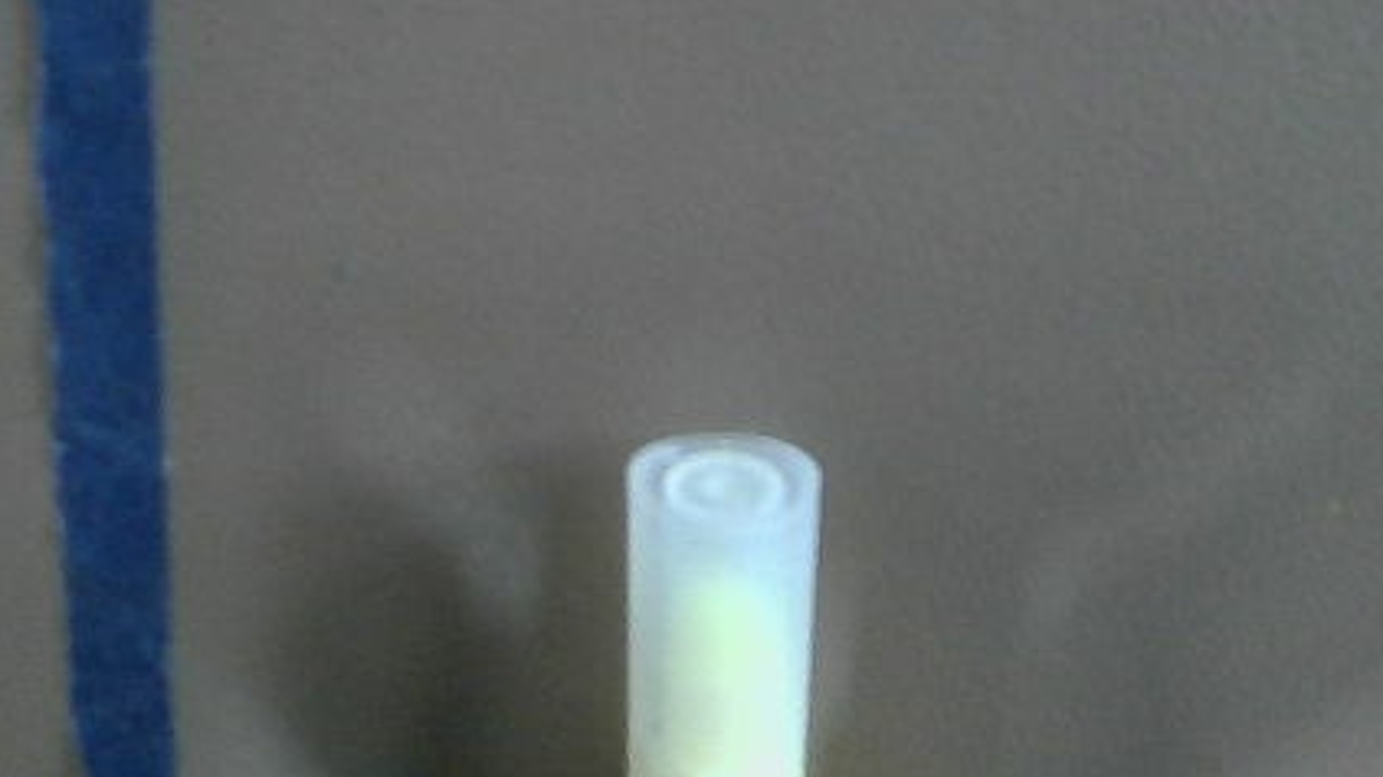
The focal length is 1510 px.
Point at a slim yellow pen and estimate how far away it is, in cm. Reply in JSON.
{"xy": [722, 509], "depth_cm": 12.6}
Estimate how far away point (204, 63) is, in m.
0.122
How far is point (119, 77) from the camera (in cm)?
12.3
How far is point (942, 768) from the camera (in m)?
0.143
